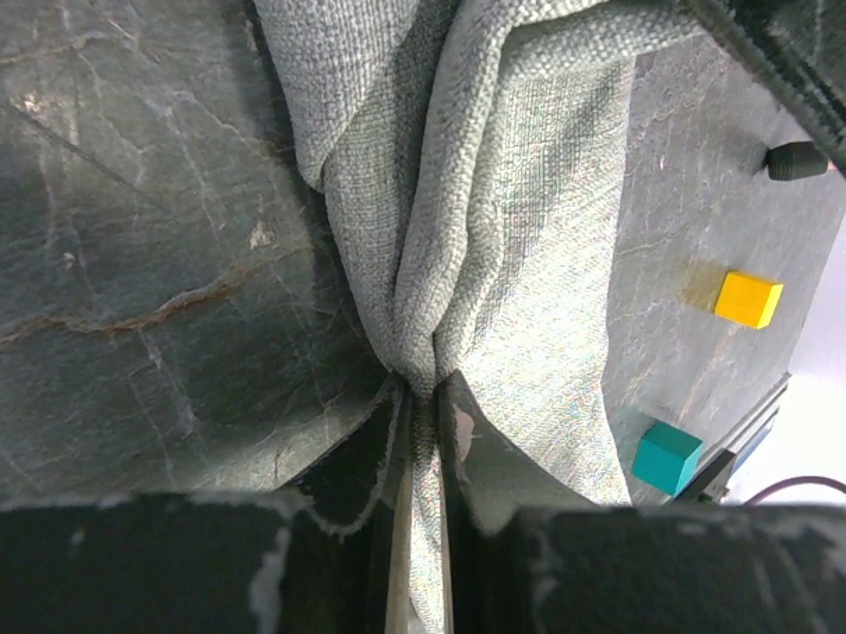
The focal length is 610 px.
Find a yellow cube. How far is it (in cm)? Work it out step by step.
Pixel: (750, 293)
Edge pixels: (721, 289), (773, 308)
Size in pixels = √((773 − 721)² + (308 − 289)²) = 55 px
Actual size ≈ 2.9 cm
Distance = focal length × actual size / size in pixels = 610 × 2.9 / 55 = 32.2 cm
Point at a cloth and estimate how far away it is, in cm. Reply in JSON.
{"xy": [458, 73], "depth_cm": 10.4}
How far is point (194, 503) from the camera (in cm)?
3.3
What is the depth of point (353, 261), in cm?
11.8
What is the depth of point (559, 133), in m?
0.134
